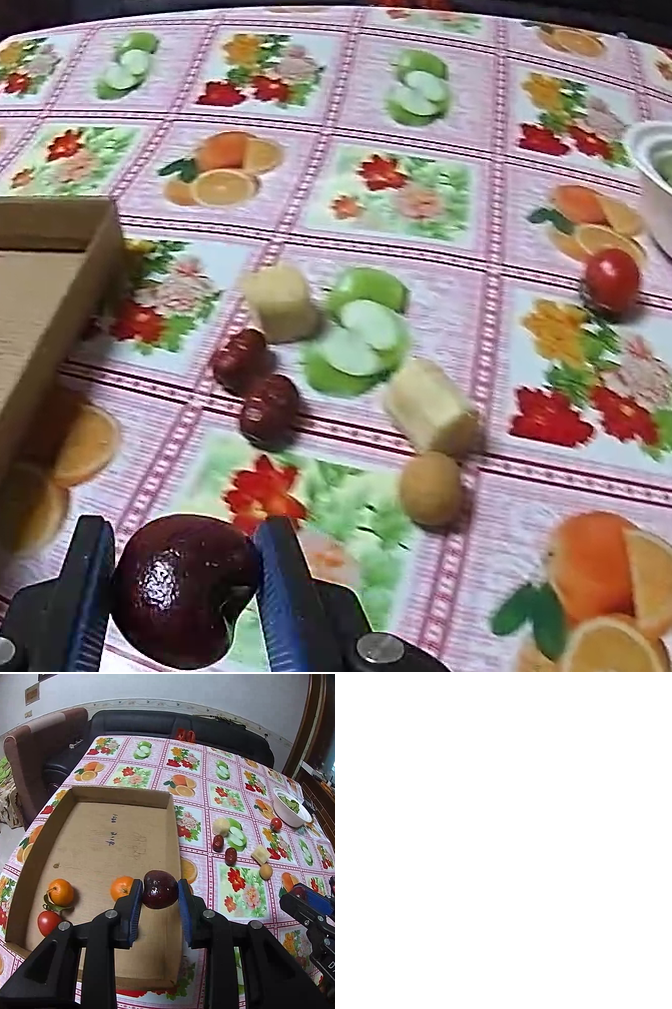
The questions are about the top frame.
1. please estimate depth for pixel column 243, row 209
37.3 cm
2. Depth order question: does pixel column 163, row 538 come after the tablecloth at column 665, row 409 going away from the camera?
no
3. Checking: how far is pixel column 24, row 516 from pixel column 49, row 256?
18.1 cm
